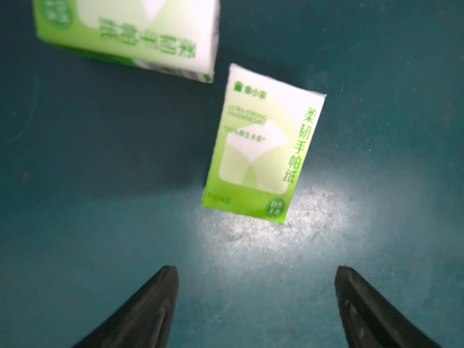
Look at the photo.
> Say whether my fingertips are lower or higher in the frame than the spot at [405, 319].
higher
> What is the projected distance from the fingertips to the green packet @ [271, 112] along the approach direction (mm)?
38mm
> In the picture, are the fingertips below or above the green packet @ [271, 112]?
below
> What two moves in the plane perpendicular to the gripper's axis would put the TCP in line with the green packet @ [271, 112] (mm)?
right: 6mm, up: 67mm
